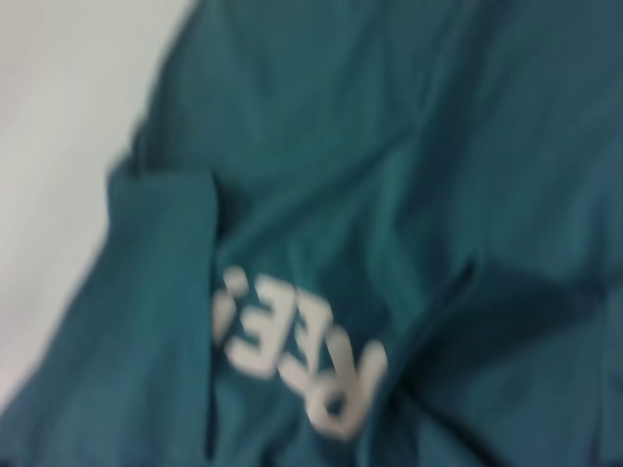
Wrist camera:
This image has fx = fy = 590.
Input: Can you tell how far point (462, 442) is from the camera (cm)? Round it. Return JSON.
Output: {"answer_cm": 25}
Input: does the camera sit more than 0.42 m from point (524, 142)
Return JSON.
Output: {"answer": false}
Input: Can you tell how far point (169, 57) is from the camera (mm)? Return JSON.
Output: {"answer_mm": 448}
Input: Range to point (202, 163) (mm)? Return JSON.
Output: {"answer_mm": 404}
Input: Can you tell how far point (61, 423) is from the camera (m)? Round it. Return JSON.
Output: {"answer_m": 0.38}
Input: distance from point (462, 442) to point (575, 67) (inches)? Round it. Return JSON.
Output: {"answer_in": 8}
